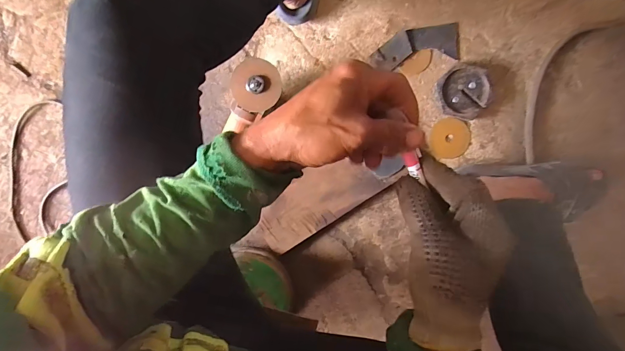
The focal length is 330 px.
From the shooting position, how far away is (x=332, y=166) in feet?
2.04

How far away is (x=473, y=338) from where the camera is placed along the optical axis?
0.24 m

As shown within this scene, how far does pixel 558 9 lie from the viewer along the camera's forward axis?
592 mm

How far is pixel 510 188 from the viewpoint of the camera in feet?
1.78

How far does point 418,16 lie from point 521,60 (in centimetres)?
20.8

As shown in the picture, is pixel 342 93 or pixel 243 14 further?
pixel 243 14

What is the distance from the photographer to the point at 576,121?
62.0cm

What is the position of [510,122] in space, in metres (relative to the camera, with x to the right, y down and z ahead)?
(0.375, -0.101, 0.624)

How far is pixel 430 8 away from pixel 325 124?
0.52 meters

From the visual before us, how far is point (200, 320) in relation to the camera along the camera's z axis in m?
0.38

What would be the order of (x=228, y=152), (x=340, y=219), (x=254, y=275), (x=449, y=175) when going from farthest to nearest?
(x=340, y=219)
(x=254, y=275)
(x=449, y=175)
(x=228, y=152)

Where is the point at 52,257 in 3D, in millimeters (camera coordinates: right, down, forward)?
(-169, 54, 215)

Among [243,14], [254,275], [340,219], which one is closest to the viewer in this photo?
[243,14]

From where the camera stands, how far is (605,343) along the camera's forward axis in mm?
707

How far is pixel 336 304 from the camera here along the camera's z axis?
697 millimetres

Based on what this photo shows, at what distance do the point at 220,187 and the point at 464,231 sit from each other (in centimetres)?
18.6

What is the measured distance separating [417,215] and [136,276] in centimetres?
21.4

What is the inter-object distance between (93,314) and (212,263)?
173mm

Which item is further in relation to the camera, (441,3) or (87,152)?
(441,3)

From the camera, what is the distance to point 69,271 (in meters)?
0.22

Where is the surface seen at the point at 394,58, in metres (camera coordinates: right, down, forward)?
(0.153, -0.220, 0.620)

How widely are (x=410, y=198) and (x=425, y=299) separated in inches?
3.07

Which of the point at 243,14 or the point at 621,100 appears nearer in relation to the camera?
the point at 243,14
